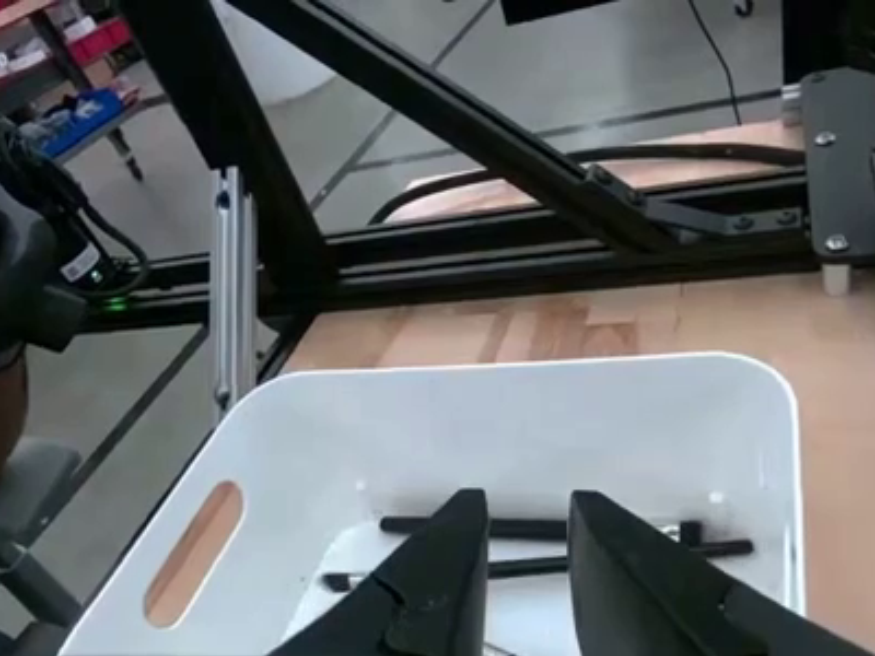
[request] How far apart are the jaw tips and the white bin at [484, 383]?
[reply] I estimate 0.146 metres.
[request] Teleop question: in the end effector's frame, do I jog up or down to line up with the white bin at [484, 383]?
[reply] Go down.
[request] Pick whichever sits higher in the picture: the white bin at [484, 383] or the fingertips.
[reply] The white bin at [484, 383] is higher in the picture.
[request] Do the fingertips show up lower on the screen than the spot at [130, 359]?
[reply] Yes.
